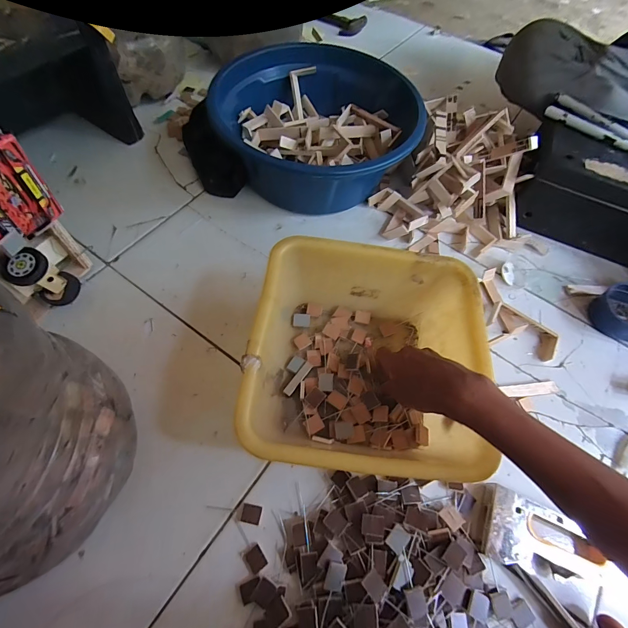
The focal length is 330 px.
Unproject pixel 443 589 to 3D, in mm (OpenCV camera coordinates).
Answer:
(141, 300, 361)

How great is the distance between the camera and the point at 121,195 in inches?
23.80

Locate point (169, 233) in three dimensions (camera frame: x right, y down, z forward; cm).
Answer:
(-25.1, -14.0, 57.6)

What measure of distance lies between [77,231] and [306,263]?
1.283 feet

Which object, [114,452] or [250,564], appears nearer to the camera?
[114,452]

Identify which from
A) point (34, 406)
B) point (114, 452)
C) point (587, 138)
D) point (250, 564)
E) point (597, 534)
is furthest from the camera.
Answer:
point (587, 138)

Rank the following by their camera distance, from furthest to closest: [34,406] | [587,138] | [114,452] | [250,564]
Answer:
1. [587,138]
2. [250,564]
3. [114,452]
4. [34,406]

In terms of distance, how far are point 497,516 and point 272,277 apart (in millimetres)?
389

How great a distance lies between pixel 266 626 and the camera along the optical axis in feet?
1.124

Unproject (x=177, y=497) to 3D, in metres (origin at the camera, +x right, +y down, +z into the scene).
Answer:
(-0.162, 0.217, 0.393)

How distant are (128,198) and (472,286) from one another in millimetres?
594

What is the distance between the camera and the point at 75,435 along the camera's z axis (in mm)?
277

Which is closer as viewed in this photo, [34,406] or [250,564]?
[34,406]

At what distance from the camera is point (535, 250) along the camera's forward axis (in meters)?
0.610

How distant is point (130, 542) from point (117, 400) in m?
0.167

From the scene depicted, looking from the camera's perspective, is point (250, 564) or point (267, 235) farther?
point (267, 235)

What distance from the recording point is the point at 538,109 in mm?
628

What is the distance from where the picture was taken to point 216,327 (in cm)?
50.0

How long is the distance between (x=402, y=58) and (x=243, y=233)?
69.0 centimetres

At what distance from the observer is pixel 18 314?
0.745 feet

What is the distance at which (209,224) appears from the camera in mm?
588

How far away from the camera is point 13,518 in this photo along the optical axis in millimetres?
229

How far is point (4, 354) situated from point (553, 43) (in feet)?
2.831
